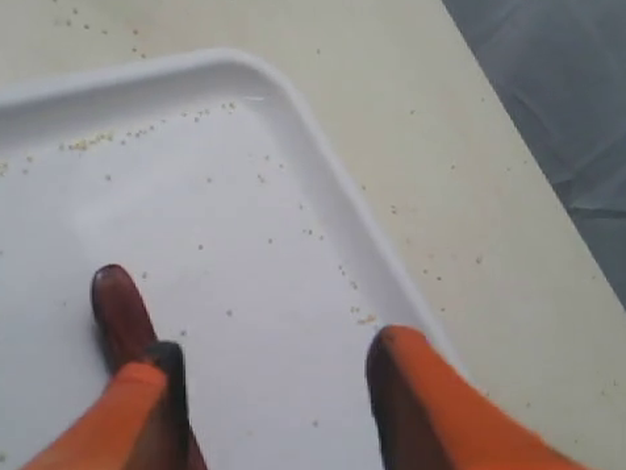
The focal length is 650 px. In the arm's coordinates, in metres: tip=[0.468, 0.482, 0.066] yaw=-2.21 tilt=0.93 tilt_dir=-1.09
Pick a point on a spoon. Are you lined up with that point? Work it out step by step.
Spoon: pixel (122, 304)
Where the gripper would land, going straight down: (130, 437)
Offset right in the picture: about -0.008 m
Offset up in the picture: about 0.036 m
Picture right, in the arm's axes = (cos(yaw), sin(yaw)) = (cos(-2.21), sin(-2.21)) = (-0.597, -0.803)
Picture up, in the arm's axes = (-sin(yaw), cos(yaw)) = (0.803, -0.597)
Move = offset right * picture right + offset up * picture up = -0.008 * (-0.597, -0.803) + 0.036 * (0.803, -0.597) = (0.034, -0.015) m
Goal = tip + move = (0.468, 0.482) + (0.034, -0.015) = (0.502, 0.467) m
Length of the move = sqrt(0.034^2 + (-0.015)^2) = 0.037 m
Lined up (within 0.02 m)? 0.037 >= 0.02, so no
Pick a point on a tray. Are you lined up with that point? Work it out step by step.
Tray: pixel (251, 184)
Where the gripper would land, going straight down: (130, 437)
Offset right in the picture: about 0.038 m
Offset up in the picture: about 0.093 m
Picture right, in the arm's axes = (cos(yaw), sin(yaw)) = (cos(-2.21), sin(-2.21)) = (-0.597, -0.803)
Picture up, in the arm's axes = (-sin(yaw), cos(yaw)) = (0.803, -0.597)
Move = offset right * picture right + offset up * picture up = 0.038 * (-0.597, -0.803) + 0.093 * (0.803, -0.597) = (0.052, -0.086) m
Goal = tip + move = (0.468, 0.482) + (0.052, -0.086) = (0.520, 0.396) m
Length of the move = sqrt(0.052^2 + (-0.086)^2) = 0.100 m
Lined up (within 0.02 m)? 0.100 >= 0.02, so no
